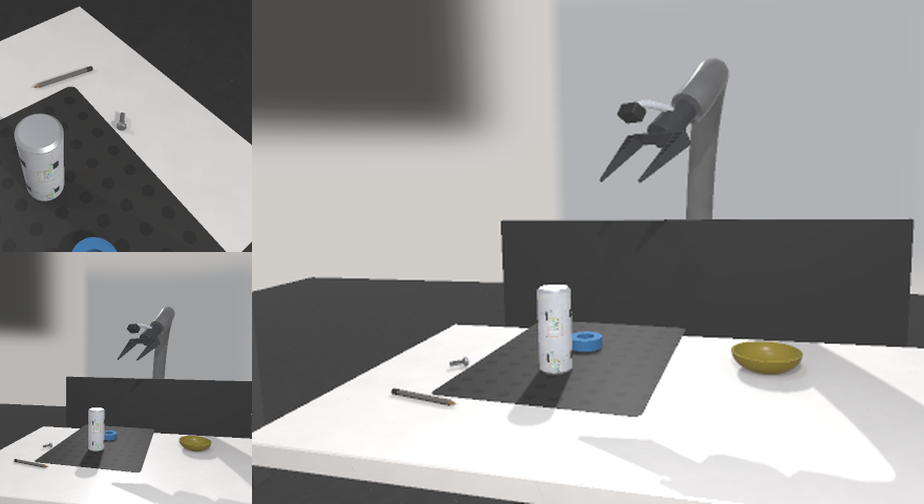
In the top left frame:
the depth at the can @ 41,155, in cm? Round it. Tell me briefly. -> The depth of the can @ 41,155 is 31 cm.
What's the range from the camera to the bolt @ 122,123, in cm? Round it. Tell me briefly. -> From where the picture was taken, the bolt @ 122,123 is about 49 cm away.
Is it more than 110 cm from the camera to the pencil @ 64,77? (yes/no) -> No
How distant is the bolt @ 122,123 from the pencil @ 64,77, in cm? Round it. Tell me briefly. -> From the pencil @ 64,77 to the bolt @ 122,123 it is 14 cm.
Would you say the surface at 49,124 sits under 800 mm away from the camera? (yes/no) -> Yes
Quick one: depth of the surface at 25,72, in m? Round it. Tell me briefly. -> The depth of the surface at 25,72 is 0.55 m.
